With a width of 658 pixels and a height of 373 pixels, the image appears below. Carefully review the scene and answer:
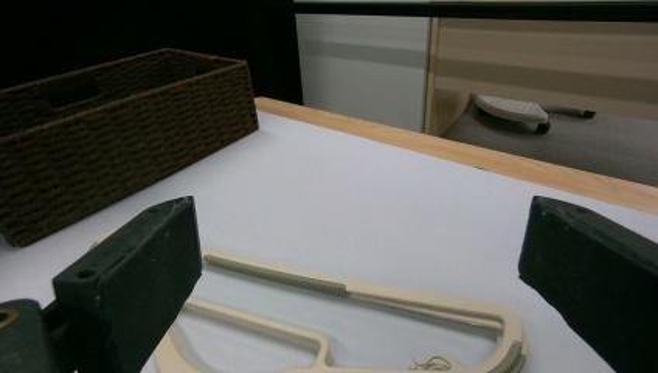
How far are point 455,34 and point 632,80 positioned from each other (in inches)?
24.26

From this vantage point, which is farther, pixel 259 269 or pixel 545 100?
pixel 545 100

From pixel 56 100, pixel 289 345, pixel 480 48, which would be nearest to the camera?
pixel 289 345

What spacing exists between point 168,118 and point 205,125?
0.06 m

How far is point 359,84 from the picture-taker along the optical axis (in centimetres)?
172.5

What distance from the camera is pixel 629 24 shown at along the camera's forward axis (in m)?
1.06

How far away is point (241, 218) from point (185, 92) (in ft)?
0.70

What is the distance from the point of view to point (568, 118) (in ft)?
6.05

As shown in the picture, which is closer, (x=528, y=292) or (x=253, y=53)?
(x=528, y=292)

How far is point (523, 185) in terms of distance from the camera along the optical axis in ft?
1.35

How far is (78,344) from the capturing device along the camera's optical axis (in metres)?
0.06

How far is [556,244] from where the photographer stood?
0.08 meters

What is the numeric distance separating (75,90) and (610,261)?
2.440 ft

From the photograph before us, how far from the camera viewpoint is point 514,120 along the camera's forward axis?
1756mm

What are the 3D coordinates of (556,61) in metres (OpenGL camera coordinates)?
(0.829, 0.454, -1.218)

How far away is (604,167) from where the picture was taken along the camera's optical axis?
1.45 meters

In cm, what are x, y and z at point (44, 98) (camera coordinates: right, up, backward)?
(-47.3, 14.5, -55.7)

